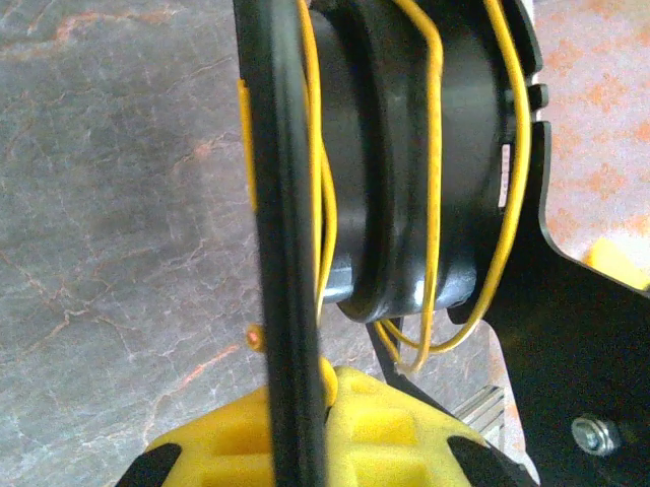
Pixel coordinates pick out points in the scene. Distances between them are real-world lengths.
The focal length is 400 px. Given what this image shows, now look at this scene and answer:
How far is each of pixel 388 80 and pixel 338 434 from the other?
7.8 cm

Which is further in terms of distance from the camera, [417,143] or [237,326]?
[237,326]

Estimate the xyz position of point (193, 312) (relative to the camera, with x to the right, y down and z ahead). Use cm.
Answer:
(-10.2, 5.5, 32.1)

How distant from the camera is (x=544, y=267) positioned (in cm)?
10.0

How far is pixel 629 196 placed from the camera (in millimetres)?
622

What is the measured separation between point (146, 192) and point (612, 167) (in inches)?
27.30

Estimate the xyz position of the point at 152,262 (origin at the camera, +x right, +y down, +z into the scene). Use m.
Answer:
(-0.124, 0.013, 0.296)

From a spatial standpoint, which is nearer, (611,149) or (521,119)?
(521,119)

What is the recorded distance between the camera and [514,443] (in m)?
0.768

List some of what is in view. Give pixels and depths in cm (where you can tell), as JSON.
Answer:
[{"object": "black flange", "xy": [279, 254], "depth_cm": 4.4}, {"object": "thin yellow cables", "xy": [435, 183]}]

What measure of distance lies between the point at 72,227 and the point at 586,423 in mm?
284

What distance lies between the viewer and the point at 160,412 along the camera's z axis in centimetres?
30.4

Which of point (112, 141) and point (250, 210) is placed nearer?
point (112, 141)

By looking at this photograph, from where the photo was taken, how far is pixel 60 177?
9.97 inches

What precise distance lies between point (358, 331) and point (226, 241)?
20.2cm

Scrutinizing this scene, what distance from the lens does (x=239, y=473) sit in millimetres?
57

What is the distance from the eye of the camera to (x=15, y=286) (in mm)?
239

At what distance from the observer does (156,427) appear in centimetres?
30.2
